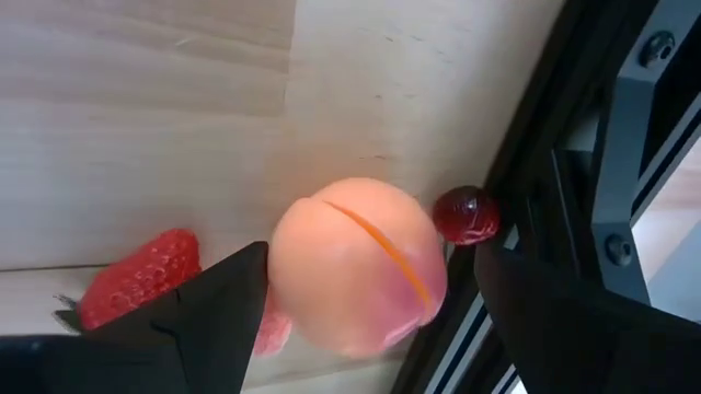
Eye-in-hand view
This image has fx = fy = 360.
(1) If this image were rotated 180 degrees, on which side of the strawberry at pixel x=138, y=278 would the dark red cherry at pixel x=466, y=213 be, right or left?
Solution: left
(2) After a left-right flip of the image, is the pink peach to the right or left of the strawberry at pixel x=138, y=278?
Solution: left
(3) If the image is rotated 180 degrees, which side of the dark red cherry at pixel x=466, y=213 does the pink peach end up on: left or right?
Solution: right
